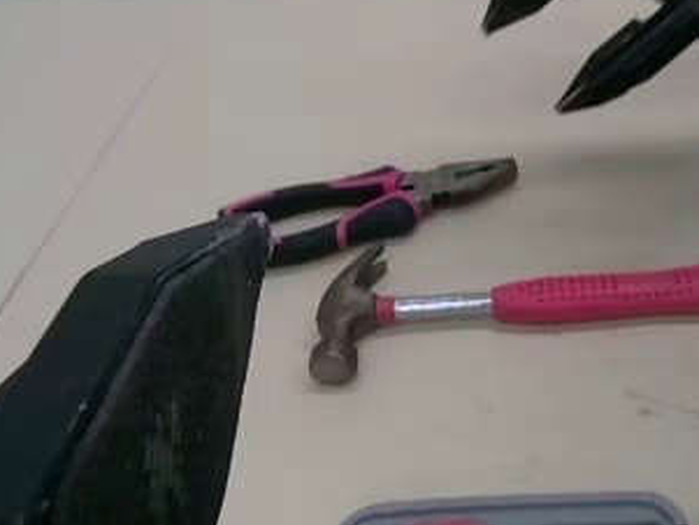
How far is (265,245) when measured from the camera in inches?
3.88

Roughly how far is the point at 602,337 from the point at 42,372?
0.34 metres

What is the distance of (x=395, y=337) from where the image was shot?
410mm

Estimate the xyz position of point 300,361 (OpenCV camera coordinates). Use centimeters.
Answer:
(-1.9, 4.2, 41.3)

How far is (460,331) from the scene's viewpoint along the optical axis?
1.328 feet

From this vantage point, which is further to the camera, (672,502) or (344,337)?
(344,337)

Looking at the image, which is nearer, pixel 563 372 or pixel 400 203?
pixel 563 372

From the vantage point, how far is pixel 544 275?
419 millimetres

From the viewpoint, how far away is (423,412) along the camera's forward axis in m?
0.38

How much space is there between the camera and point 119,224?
0.52 metres

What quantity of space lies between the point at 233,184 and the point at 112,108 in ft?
0.45

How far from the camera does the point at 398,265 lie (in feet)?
1.46

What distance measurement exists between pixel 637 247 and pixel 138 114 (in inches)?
13.08

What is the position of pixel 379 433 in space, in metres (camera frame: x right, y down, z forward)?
(0.013, 0.067, 0.376)

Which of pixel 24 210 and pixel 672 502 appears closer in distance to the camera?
pixel 672 502

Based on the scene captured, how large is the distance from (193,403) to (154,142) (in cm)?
50.6

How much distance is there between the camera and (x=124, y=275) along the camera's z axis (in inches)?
3.13

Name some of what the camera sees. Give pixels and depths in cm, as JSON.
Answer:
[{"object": "hammer", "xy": [530, 296], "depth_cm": 39.1}]
